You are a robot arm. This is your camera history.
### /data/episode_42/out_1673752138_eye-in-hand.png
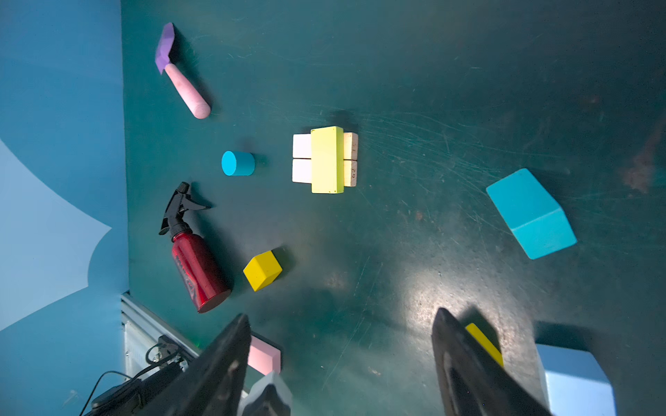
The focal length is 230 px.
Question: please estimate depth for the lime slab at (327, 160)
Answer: 22.6 centimeters

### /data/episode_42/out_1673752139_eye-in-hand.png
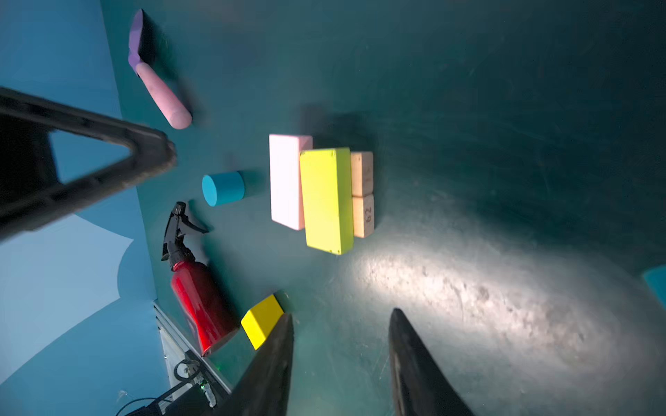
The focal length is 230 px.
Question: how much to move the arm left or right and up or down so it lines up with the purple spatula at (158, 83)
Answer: Left 21.8 centimeters, up 6.9 centimeters

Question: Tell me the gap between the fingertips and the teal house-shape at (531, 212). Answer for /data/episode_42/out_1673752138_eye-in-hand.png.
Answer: 14.7 centimeters

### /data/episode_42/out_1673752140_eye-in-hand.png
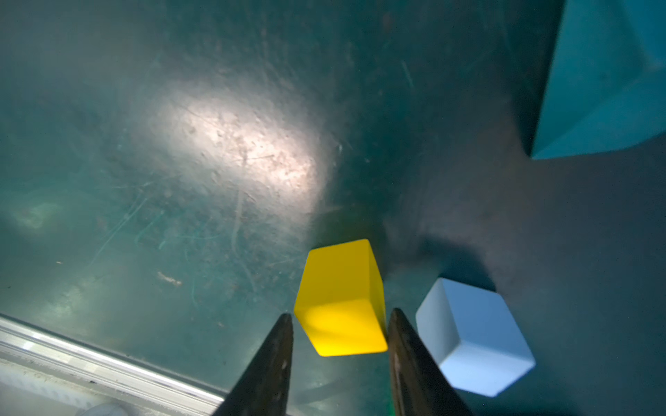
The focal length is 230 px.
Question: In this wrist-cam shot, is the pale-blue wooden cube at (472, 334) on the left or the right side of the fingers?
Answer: Right

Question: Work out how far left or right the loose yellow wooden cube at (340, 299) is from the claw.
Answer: Right 0.3 centimeters

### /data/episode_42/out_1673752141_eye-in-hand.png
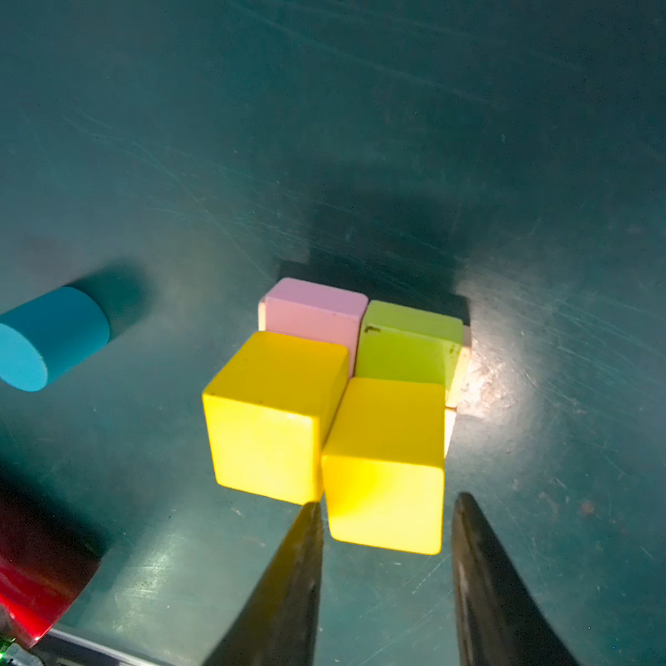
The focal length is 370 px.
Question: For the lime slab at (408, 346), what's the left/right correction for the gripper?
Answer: Right 1.0 centimeters

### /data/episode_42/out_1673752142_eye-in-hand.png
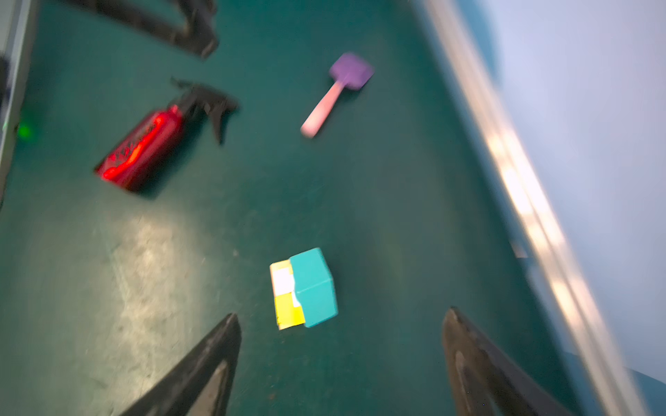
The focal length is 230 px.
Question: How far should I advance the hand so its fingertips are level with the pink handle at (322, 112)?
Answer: 34.3 centimeters

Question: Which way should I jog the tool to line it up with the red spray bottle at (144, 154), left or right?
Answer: Left

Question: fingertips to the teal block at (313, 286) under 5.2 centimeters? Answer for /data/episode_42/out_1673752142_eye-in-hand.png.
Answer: Nope

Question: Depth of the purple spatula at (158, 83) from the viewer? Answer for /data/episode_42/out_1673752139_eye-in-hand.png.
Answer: 29.2 centimeters

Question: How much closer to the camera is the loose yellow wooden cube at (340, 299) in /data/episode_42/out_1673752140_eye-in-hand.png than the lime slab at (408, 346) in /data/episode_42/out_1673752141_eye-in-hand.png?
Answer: 2.4 centimeters

